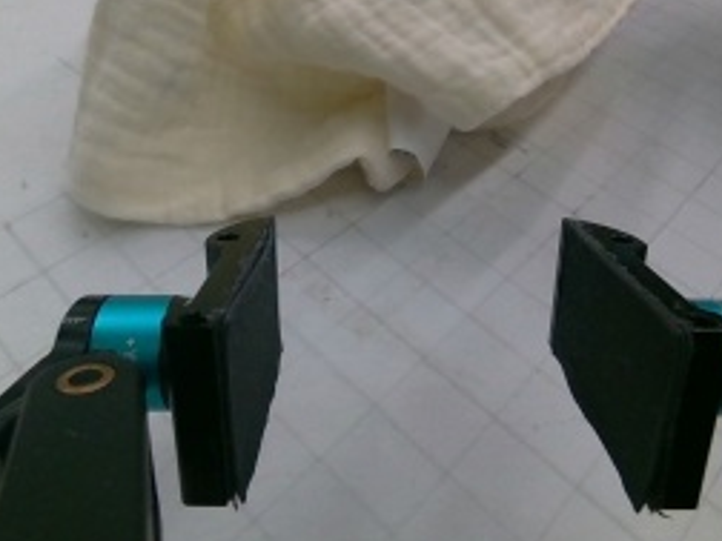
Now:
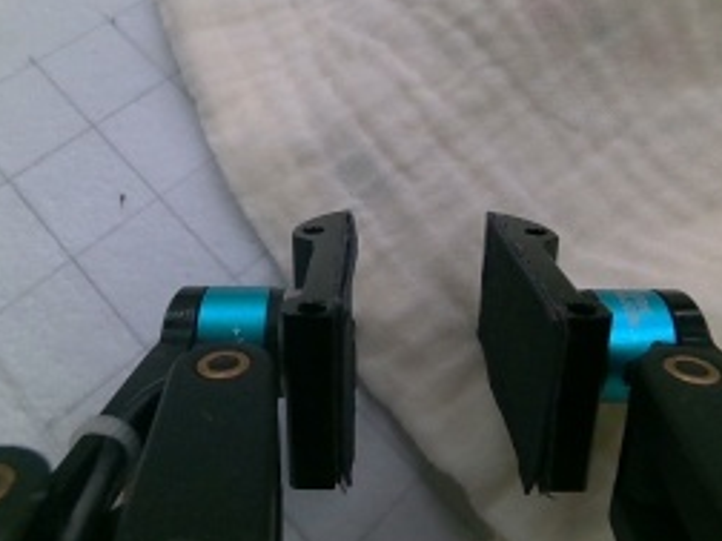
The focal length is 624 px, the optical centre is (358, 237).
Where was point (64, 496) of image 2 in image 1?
on the gripper
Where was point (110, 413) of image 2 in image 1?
on the gripper
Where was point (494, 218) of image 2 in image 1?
on the gripper
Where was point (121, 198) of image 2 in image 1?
out of view
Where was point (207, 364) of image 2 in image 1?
on the gripper
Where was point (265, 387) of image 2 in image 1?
on the gripper
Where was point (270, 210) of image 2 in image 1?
hidden
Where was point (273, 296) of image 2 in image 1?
on the gripper
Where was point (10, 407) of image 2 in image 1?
out of view
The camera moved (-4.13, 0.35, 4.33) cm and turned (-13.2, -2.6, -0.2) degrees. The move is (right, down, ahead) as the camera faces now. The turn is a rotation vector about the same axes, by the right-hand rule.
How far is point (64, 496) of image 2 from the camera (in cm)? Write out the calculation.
In image 1: it moves with the camera, so can't triangulate
Depth ≈ 5.8 cm
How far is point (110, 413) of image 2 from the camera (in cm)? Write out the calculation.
In image 1: it moves with the camera, so can't triangulate
Depth ≈ 6.9 cm
